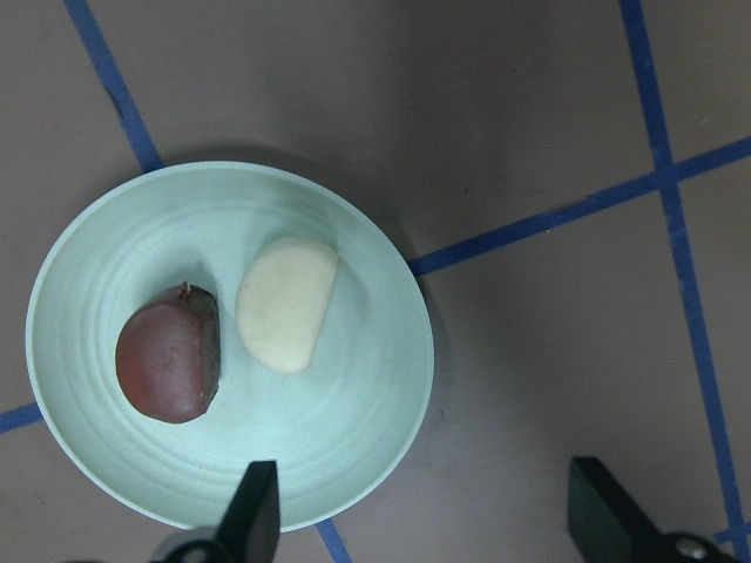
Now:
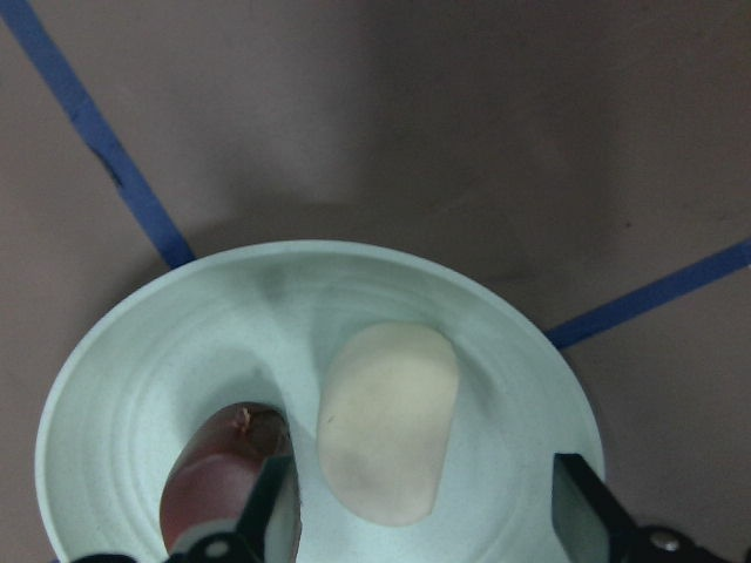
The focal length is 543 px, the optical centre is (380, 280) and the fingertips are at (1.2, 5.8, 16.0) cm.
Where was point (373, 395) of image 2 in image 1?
[276, 271]
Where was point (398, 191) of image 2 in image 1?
[313, 147]
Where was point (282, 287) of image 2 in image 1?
[225, 203]
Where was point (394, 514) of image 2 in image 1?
[284, 362]
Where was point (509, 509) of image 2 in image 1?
[373, 394]
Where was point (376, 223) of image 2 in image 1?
[296, 167]
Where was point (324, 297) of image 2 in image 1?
[255, 215]
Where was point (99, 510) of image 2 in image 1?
[66, 357]
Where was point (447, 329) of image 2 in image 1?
[339, 248]
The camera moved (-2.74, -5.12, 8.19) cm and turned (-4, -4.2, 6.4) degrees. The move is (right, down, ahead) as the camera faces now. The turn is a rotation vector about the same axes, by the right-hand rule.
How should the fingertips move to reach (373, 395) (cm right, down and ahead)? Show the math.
Match in image 1: (276, 271)
Lens distortion: small
Without the rotation = (276, 271) rotated by (4, 4.2, -6.4) degrees = (314, 243)
Parallax in y = 243 - 395 = -152 px
Pixels from centre = 243 - 280 = -37 px
Depth = (focal length * move down - pixels from centre * move ahead) / parallax = (543 * (-5.12) - (-37) * 8.19) / (-152) = (-2780.16 - (-303.03)) / (-152) = -2477.13 / (-152) = 16.3 cm
Right of the camera = (x - centre x) * depth / focal length = (373 - 380) * 16.3 / 543 = -0.2 cm
Down from the camera = (y - centre y) * depth / focal length = (395 - 280) * 16.3 / 543 = 3.5 cm
Offset = (right, down, depth) - fingertips = (-0.2, 3.5, 16.3) - (1.2, 5.8, 16.0) = (-1.4, -2.3, 0.3) cm
Between the fingers? no
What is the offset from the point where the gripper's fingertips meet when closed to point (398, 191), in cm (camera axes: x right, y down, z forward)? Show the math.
Match in image 1: (313, 147)
Lens distortion: small
Without the rotation = (313, 147) rotated by (4, 4.2, -6.4) degrees = (335, 114)
Parallax in y = 114 - 191 = -77 px
Pixels from centre = 114 - 280 = -166 px
Depth = (focal length * move down - pixels from centre * move ahead) / parallax = (543 * (-5.12) - (-166) * 8.19) / (-77) = (-2780.16 - (-1359.54)) / (-77) = -1420.62 / (-77) = 18.4 cm
Right of the camera = (x - centre x) * depth / focal length = (398 - 380) * 18.4 / 543 = 0.6 cm
Down from the camera = (y - centre y) * depth / focal length = (191 - 280) * 18.4 / 543 = -3.0 cm
Offset = (right, down, depth) - fingertips = (0.6, -3.0, 18.4) - (1.2, 5.8, 16.0) = (-0.6, -8.8, 2.4) cm
Between the fingers? no
